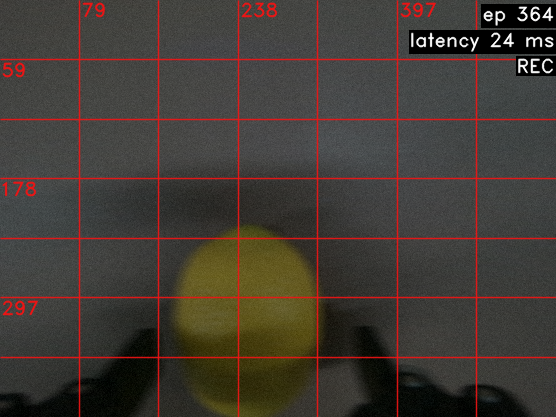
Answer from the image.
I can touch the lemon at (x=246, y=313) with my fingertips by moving 0.2 cm left, 2.6 cm up and 3.7 cm back.
